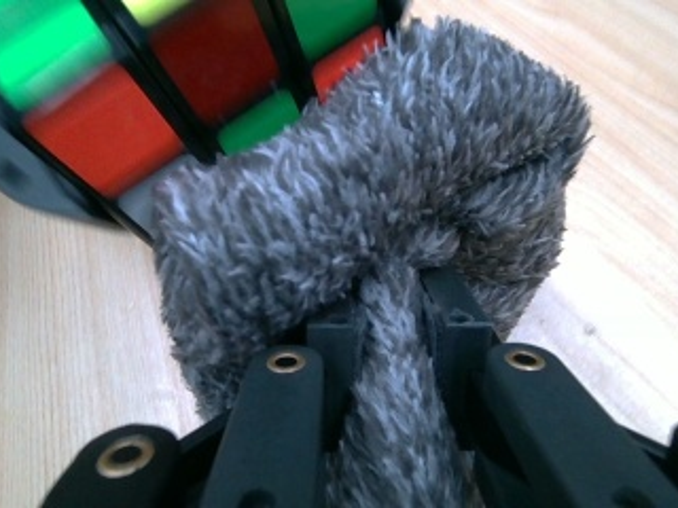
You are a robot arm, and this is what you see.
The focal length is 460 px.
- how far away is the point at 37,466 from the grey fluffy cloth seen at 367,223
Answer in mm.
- 158 mm
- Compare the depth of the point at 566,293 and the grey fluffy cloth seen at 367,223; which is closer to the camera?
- the grey fluffy cloth seen at 367,223
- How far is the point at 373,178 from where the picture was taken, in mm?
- 77 mm
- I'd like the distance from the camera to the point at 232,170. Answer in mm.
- 77 mm
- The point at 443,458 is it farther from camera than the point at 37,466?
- no
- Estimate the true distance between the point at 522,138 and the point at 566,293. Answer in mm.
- 117 mm
